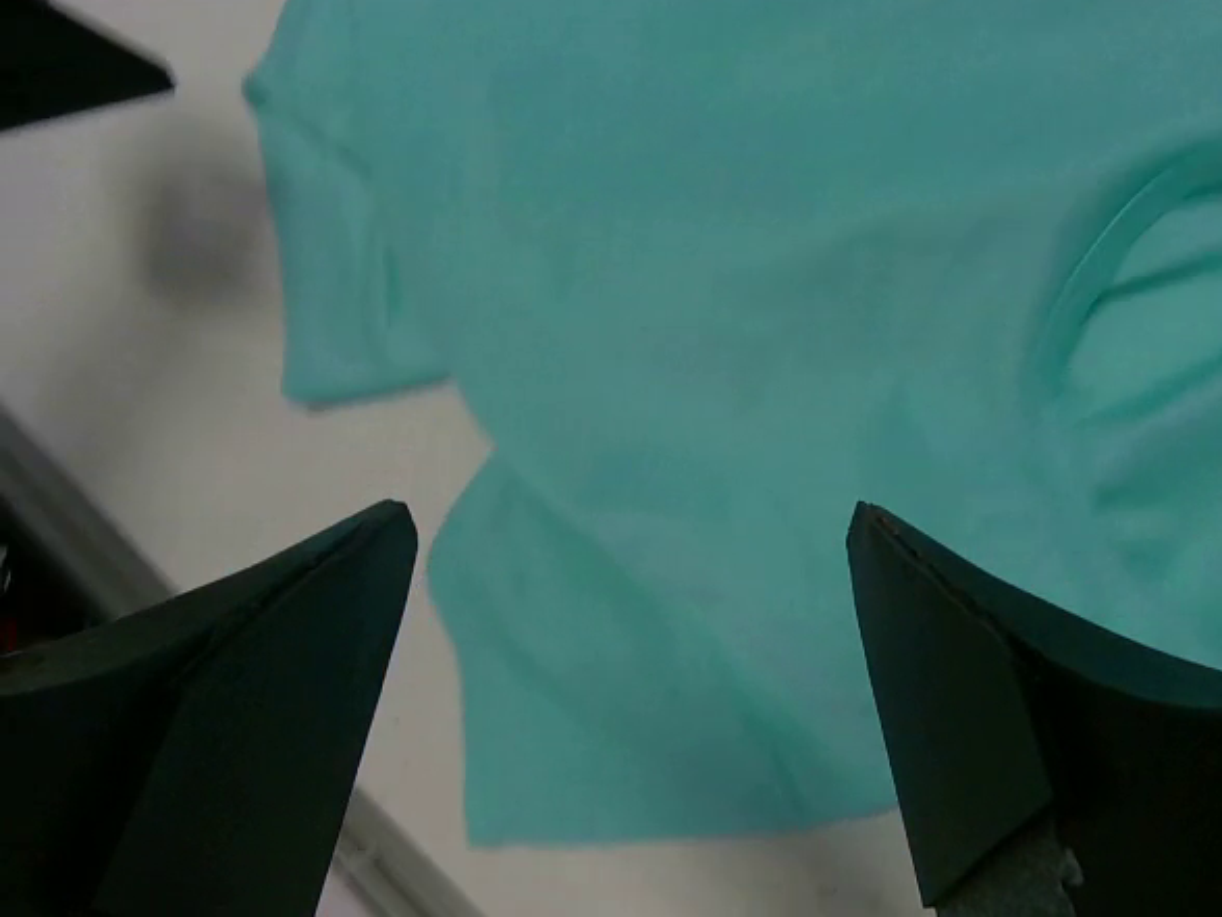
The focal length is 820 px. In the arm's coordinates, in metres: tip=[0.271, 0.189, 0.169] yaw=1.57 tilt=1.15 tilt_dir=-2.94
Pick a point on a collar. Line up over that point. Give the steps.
Collar: pixel (1123, 315)
Where the gripper would land: (831, 564)
Gap right in the picture ~ 0.097 m
Gap up in the picture ~ 0.075 m
Picture right, in the arm's axes = (cos(yaw), sin(yaw)) = (cos(1.57), sin(1.57)) = (0.001, 1.000)
Picture up, in the arm's axes = (-sin(yaw), cos(yaw)) = (-1.000, 0.001)
Move = gap right * picture right + gap up * picture up = 0.097 * (0.001, 1.000) + 0.075 * (-1.000, 0.001) = (-0.075, 0.097) m
New position = tip + move = (0.271, 0.189) + (-0.075, 0.097) = (0.196, 0.286) m
Length of the move = sqrt((-0.075)**2 + 0.097**2) = 0.123 m
Lined up already (within 0.02 m)? 0.123 >= 0.02, so no
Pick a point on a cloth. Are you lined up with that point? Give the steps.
Cloth: pixel (790, 294)
Where the gripper would land: (831, 564)
Gap right in the picture ~ -0.010 m
Gap up in the picture ~ 0.099 m
Picture right, in the arm's axes = (cos(yaw), sin(yaw)) = (cos(1.57), sin(1.57)) = (0.001, 1.000)
Picture up, in the arm's axes = (-sin(yaw), cos(yaw)) = (-1.000, 0.001)
Move = gap right * picture right + gap up * picture up = -0.010 * (0.001, 1.000) + 0.099 * (-1.000, 0.001) = (-0.099, -0.010) m
New position = tip + move = (0.271, 0.189) + (-0.099, -0.010) = (0.172, 0.179) m
Length of the move = sqrt((-0.099)**2 + (-0.010)**2) = 0.100 m
Lined up (within 0.02 m)? 0.100 >= 0.02, so no
